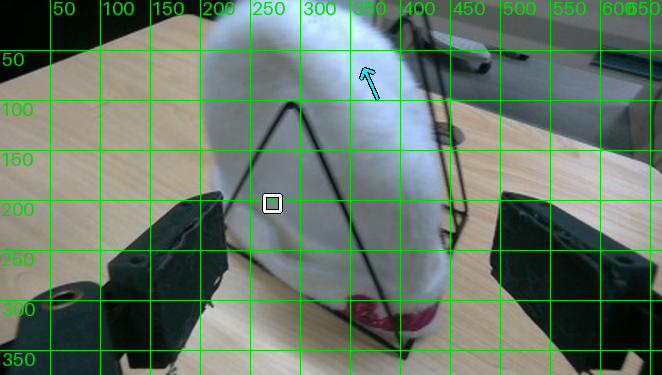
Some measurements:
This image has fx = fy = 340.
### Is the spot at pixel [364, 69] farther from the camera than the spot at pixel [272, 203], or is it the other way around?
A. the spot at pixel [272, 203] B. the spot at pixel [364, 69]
A.

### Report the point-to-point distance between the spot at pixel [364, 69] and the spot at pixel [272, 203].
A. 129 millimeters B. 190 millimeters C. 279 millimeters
A.

